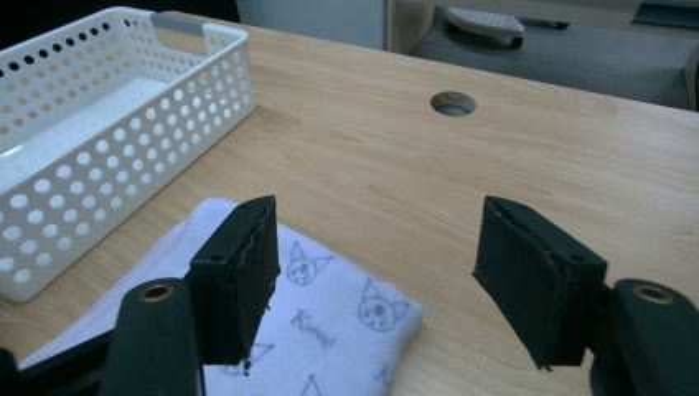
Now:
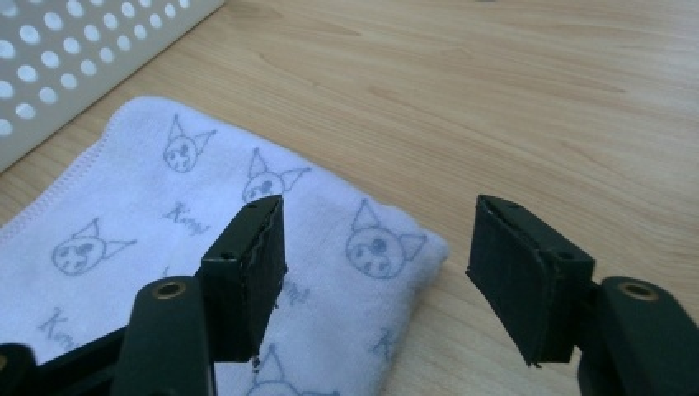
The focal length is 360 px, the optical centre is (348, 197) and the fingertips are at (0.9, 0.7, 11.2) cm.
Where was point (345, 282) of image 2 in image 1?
[358, 334]
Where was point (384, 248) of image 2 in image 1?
[383, 311]
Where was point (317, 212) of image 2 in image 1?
[339, 287]
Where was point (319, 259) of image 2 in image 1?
[341, 318]
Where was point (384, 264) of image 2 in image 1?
[383, 322]
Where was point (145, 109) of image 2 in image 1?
[215, 208]
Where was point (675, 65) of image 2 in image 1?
[585, 174]
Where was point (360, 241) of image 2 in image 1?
[367, 307]
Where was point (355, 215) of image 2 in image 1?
[364, 289]
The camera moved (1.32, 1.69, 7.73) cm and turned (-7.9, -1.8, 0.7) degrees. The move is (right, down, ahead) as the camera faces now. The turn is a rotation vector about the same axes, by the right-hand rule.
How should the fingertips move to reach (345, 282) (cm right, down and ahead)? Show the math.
Same point in image 1: (358, 334)
Lens distortion: small
Corrected for the turn = (358, 334) rotated by (7.9, 1.8, -0.7) degrees = (370, 280)
Parallax in x = 370 - 345 = 25 px
Pixels from centre = 370 - 348 = 22 px
Depth = (focal length * move right - pixels from centre * move ahead) / parallax = (360 * 1.32 - 22 * 7.73) / 25 = (475.2 - 170.06) / 25 = 305.14 / 25 = 12.2 cm
Right of the camera = (x - centre x) * depth / focal length = (345 - 348) * 12.2 / 360 = -0.1 cm
Down from the camera = (y - centre y) * depth / focal length = (282 - 197) * 12.2 / 360 = 2.9 cm
From the fingertips = (right, down, depth) - fingertips = (-0.1, 2.9, 12.2) - (0.9, 0.7, 11.2) = (-1.0, 2.2, 1.0) cm
Would the fingertips close on that exact spot? no
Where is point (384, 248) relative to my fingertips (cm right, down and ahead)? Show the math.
Same point in image 1: (383, 311)
Lens distortion: small
Corrected for the turn = (383, 311) rotated by (7.9, 1.8, -0.7) degrees = (394, 258)
Parallax in x = 394 - 384 = 10 px
Pixels from centre = 394 - 348 = 46 px
Depth = (focal length * move right - pixels from centre * move ahead) / parallax = (360 * 1.32 - 46 * 7.73) / 10 = (475.2 - 355.58) / 10 = 119.62 / 10 = 12.0 cm
Right of the camera = (x - centre x) * depth / focal length = (384 - 348) * 12.0 / 360 = 1.2 cm
Down from the camera = (y - centre y) * depth / focal length = (248 - 197) * 12.0 / 360 = 1.7 cm
From the fingertips = (right, down, depth) - fingertips = (1.2, 1.7, 12.0) - (0.9, 0.7, 11.2) = (0.3, 1.0, 0.8) cm
Would the fingertips close on that exact spot? maybe
